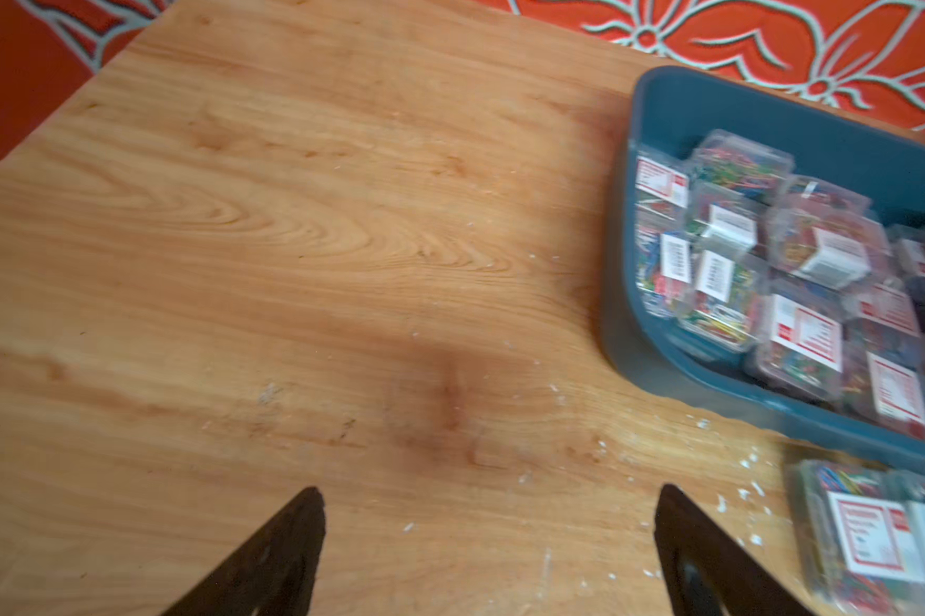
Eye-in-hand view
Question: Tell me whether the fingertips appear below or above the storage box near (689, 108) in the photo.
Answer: below

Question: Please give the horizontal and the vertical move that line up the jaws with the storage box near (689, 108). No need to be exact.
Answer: 16 centimetres right, 9 centimetres up

